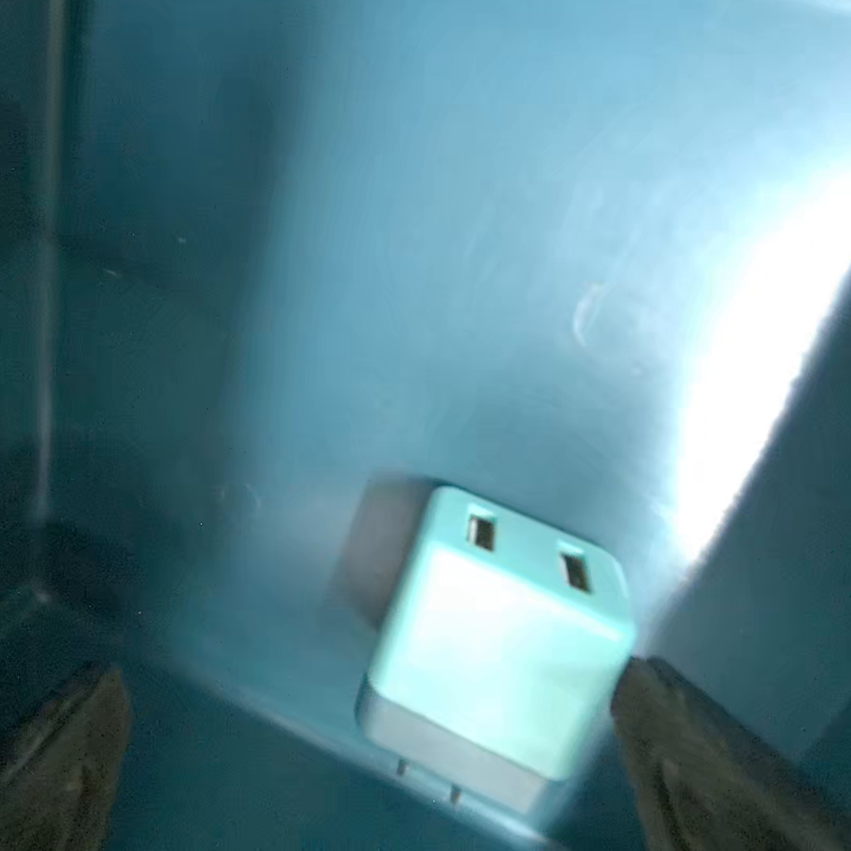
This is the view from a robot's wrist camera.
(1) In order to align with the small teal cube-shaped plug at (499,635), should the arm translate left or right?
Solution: Right.
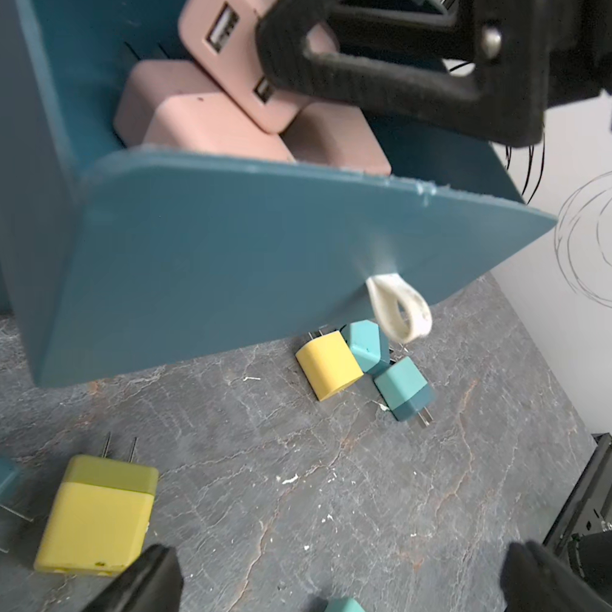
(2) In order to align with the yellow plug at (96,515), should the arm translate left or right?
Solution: Left.
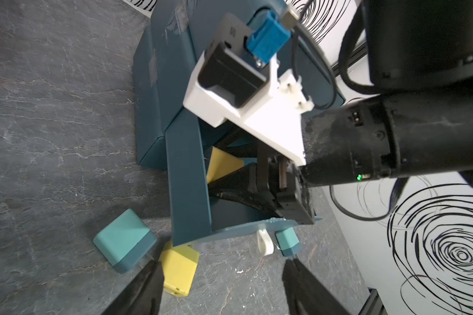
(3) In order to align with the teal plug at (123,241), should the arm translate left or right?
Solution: Left.
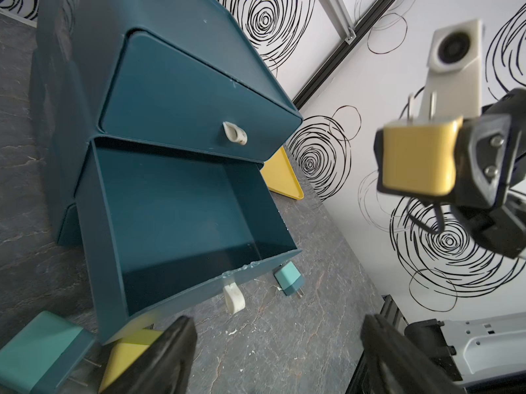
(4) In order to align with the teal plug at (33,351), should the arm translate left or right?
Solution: Left.
